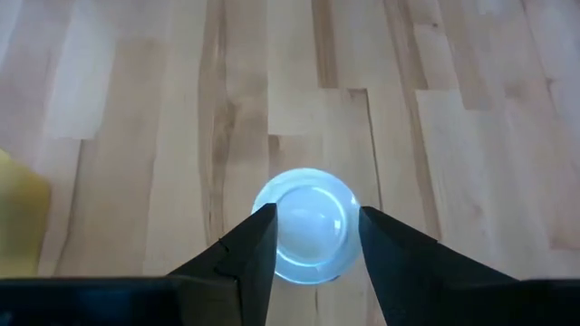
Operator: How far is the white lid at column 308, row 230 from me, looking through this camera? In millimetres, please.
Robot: 116 millimetres.
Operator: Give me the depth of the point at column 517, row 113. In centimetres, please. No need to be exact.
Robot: 26 centimetres.
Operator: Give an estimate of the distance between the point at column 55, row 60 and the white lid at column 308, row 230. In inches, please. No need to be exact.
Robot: 11 inches.
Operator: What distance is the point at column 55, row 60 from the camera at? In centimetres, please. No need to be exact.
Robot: 25 centimetres.
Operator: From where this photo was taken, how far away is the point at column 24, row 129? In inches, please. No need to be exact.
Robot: 9 inches.
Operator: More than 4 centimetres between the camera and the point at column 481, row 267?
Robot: Yes.
